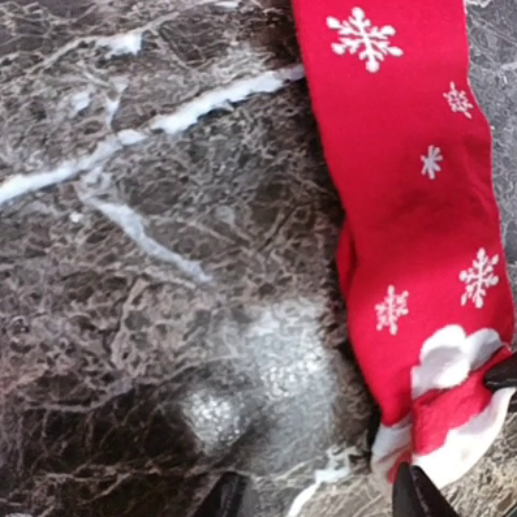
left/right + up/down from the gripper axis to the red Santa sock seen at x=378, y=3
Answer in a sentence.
The gripper should go 0.019m to the right and 0.105m up.
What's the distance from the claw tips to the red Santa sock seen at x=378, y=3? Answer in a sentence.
I'd put it at 0.138m.
